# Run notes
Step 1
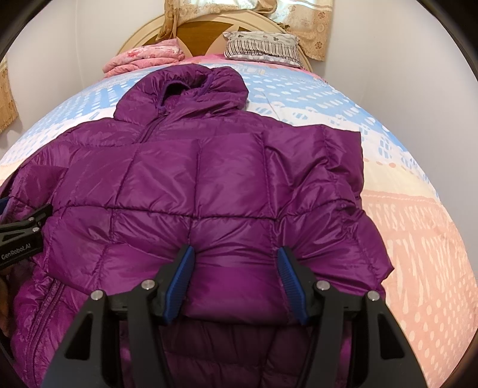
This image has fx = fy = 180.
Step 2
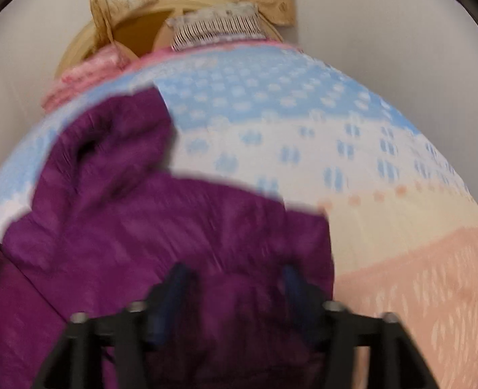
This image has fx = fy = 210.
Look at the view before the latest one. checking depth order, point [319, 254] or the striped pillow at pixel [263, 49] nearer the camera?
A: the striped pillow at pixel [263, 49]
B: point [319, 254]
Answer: B
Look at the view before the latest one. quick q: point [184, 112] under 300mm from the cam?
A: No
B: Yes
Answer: B
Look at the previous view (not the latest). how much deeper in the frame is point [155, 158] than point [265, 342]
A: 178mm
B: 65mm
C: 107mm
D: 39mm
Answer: B
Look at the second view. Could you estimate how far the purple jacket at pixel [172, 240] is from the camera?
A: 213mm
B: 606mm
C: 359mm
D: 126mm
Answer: D
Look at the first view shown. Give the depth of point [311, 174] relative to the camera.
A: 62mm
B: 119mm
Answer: B
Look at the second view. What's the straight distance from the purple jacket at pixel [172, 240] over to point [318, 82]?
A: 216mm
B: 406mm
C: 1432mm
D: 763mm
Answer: B
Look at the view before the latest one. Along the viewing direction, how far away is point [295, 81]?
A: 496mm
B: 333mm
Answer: A
